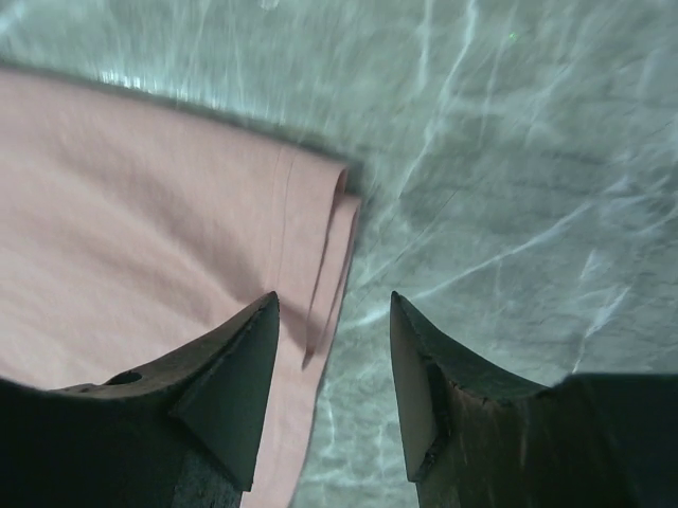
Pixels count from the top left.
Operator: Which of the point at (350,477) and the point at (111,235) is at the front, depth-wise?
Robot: the point at (111,235)
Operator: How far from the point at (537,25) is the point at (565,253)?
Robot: about 92 mm
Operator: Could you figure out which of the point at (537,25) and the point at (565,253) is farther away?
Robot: the point at (565,253)
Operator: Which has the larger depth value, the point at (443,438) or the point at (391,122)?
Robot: the point at (391,122)
